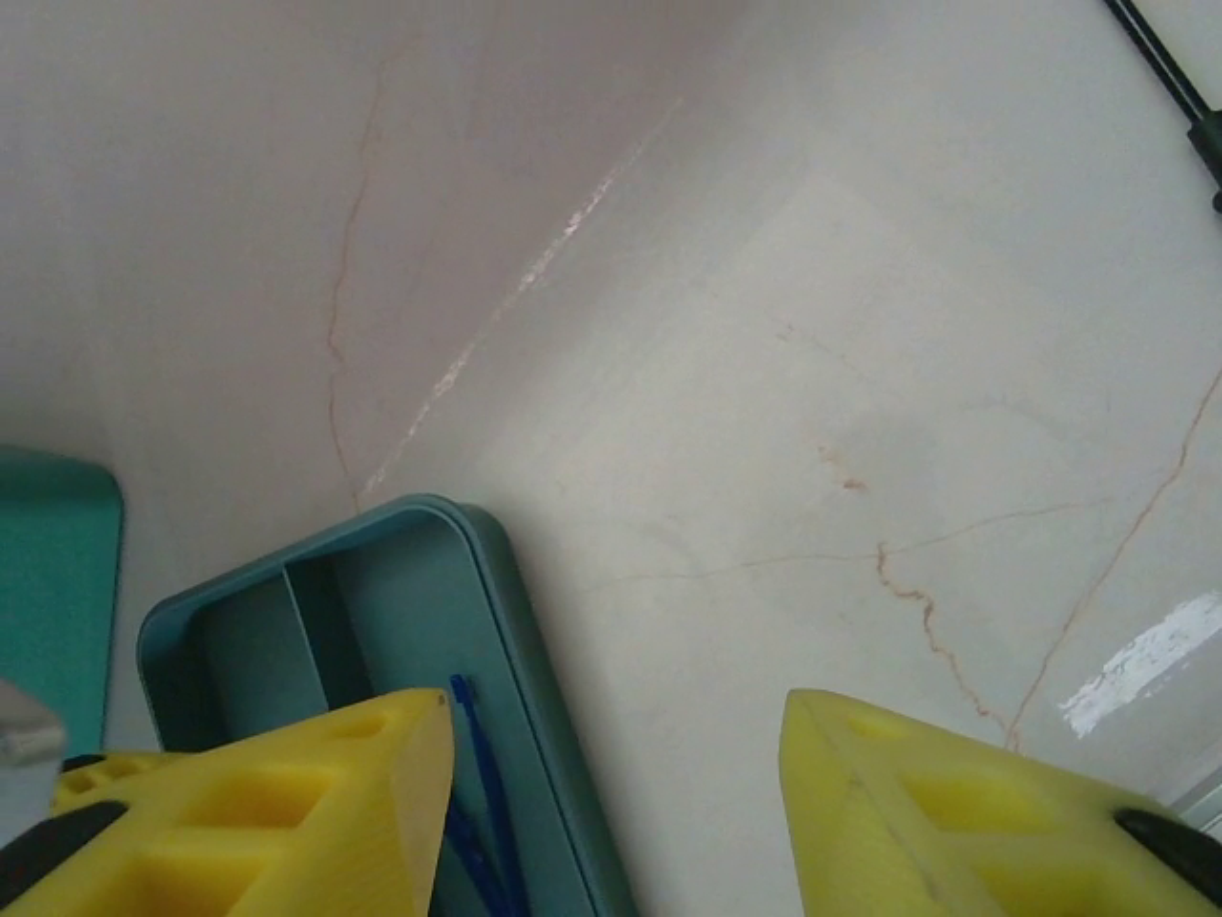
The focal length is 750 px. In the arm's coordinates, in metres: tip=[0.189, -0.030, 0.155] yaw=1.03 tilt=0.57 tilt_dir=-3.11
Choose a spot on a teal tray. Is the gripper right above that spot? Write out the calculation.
Teal tray: pixel (405, 597)
Where the gripper would land: (768, 570)
Gap right in the image ≈ -0.128 m
Gap up in the image ≈ -0.016 m
Image right, in the arm's axes = (cos(yaw), sin(yaw)) = (cos(1.03), sin(1.03)) = (0.515, 0.857)
Image up, in the arm's axes = (-sin(yaw), cos(yaw)) = (-0.857, 0.515)
Move = gap right × image right + gap up × image up = -0.128 × (0.515, 0.857) + (-0.016) × (-0.857, 0.515) = (-0.052, -0.118) m
Target = tip + move = (0.189, -0.030) + (-0.052, -0.118) = (0.137, -0.148) m
Distance to move = √((-0.052)² + (-0.118)²) = 0.129 m
Lined up (within 0.02 m)? 0.129 ≥ 0.02, so no
